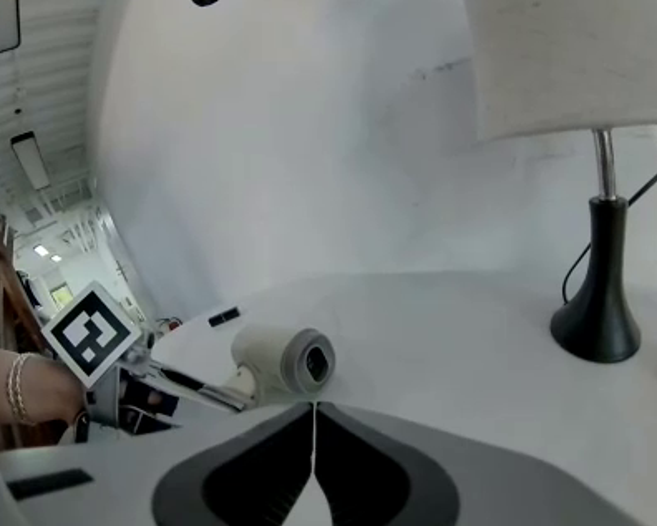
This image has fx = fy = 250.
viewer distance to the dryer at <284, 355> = 245 mm
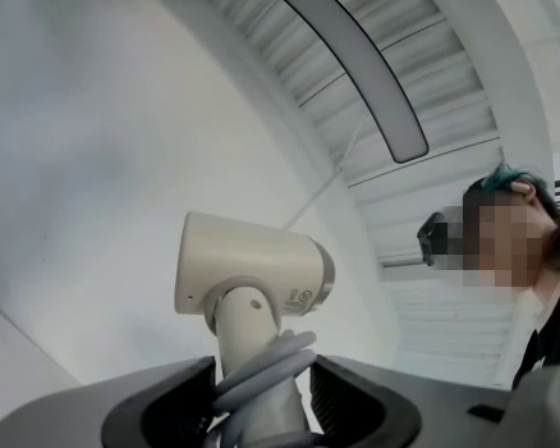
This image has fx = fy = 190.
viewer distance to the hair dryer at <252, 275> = 104 mm
